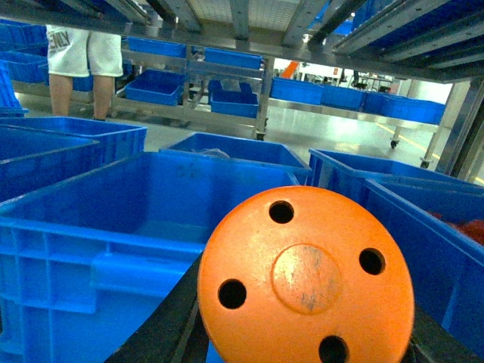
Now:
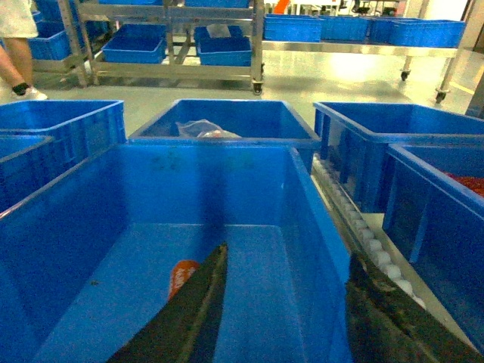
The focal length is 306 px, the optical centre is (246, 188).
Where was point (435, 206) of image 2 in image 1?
[395, 222]
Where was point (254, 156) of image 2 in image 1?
[258, 174]
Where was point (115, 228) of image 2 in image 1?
[137, 218]
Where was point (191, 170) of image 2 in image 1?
[206, 180]
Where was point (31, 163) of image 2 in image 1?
[82, 157]
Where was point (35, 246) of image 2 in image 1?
[94, 206]
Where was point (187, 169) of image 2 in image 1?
[203, 179]
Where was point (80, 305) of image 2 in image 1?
hidden
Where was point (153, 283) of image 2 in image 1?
hidden
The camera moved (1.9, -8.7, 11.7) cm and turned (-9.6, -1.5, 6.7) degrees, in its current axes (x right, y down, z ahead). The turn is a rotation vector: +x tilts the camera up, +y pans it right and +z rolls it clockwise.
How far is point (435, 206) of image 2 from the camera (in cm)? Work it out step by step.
Same point in image 1: (395, 222)
Lens distortion: small
With the camera's turn undone = (395, 222) rotated by (9.6, 1.5, -6.7) degrees = (405, 152)
Parallax in y = 152 − 206 = -54 px
Pixels from centre = 152 − 188 = -36 px
Depth = (focal length × move down − pixels from centre × move ahead) ÷ parallax = (306 × (-8.7) − (-36) × 11.7) ÷ (-54) = (-2662.2 − (-421.2)) ÷ (-54) = -2241 ÷ (-54) = 41.5 cm
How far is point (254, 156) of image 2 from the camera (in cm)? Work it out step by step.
Same point in image 1: (258, 174)
Lens distortion: small
With the camera's turn undone = (258, 174) rotated by (9.6, 1.5, -6.7) degrees = (262, 120)
Parallax in y = 120 − 156 = -36 px
Pixels from centre = 120 − 188 = -68 px
Depth = (focal length × move down − pixels from centre × move ahead) ÷ parallax = (306 × (-8.7) − (-68) × 11.7) ÷ (-36) = (-2662.2 − (-795.6)) ÷ (-36) = -1866.6 ÷ (-36) = 51.8 cm
